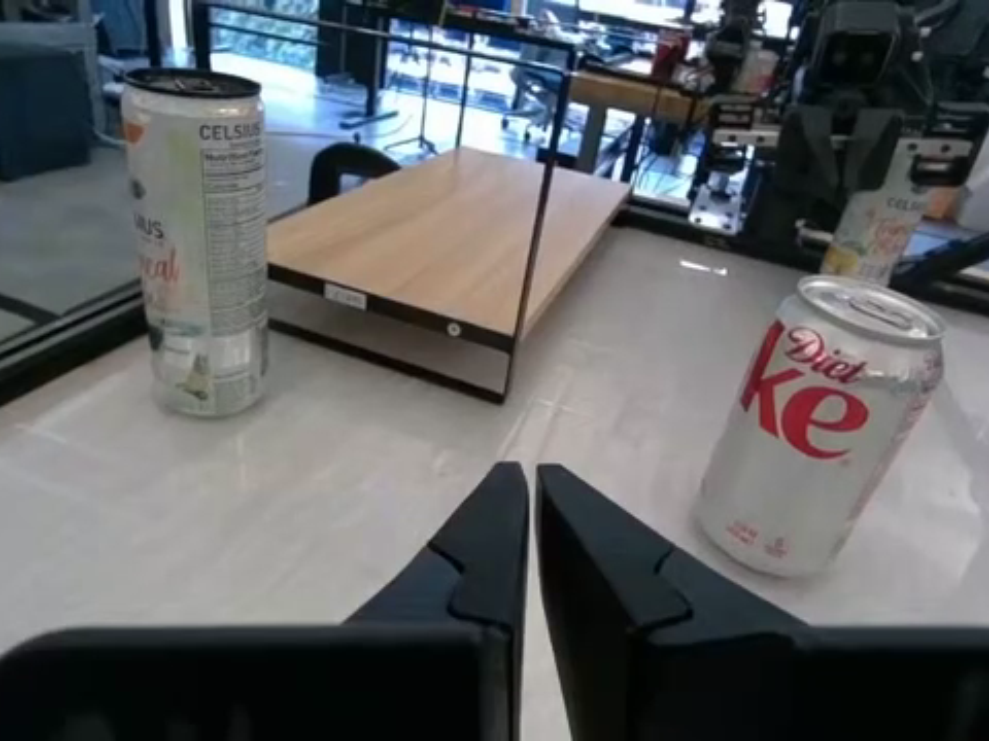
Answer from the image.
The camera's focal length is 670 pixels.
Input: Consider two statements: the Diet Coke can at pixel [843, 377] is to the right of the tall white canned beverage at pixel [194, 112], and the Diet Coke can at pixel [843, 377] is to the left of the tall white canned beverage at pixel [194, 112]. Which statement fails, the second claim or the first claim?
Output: the second claim
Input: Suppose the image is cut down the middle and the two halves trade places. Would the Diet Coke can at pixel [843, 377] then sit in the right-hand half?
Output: no
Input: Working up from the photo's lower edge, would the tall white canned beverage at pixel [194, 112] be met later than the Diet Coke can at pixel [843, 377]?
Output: yes
